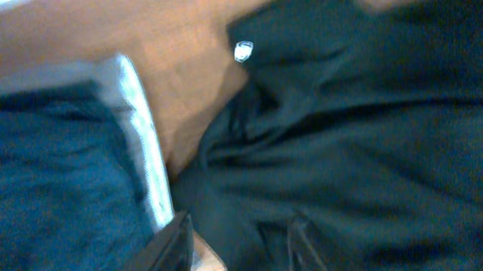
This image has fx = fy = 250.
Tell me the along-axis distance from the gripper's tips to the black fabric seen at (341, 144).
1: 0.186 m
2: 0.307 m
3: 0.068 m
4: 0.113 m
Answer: 1
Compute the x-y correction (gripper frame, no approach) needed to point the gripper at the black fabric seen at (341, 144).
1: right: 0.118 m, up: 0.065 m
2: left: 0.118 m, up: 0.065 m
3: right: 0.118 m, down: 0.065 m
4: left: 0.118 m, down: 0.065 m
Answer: 3
